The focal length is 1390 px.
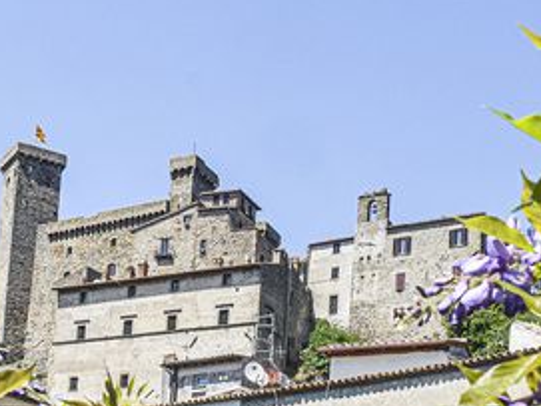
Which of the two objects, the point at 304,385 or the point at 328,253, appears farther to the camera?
the point at 328,253

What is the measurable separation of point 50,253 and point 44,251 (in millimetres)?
668

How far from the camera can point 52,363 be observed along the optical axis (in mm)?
62942

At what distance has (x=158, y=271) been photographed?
69.9 meters

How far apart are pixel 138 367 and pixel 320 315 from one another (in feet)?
29.8

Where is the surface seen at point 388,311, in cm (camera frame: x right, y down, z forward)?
(531, 486, 6242)

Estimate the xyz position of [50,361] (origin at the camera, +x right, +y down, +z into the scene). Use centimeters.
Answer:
(-996, 716, 6348)

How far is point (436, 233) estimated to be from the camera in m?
62.8

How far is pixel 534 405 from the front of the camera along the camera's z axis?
2.28 metres

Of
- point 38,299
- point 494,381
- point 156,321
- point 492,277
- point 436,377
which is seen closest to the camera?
point 494,381

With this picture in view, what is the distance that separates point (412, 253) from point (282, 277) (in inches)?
253

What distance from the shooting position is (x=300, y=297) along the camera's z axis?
6317cm

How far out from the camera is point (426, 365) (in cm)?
2102

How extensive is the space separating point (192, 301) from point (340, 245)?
30.6ft

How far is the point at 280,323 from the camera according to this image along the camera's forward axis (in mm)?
59949

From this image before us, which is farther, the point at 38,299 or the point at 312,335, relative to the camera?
the point at 38,299

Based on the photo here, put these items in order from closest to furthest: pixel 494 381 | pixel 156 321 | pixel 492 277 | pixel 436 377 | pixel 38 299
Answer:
pixel 494 381 → pixel 492 277 → pixel 436 377 → pixel 156 321 → pixel 38 299

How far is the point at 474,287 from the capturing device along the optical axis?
260 centimetres

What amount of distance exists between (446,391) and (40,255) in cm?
6042

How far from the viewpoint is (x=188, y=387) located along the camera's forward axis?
137 feet

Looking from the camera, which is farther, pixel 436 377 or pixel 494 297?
pixel 436 377

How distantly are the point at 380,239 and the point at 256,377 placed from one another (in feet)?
103

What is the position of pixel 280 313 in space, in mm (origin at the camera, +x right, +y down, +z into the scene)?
(434, 4759, 60201)
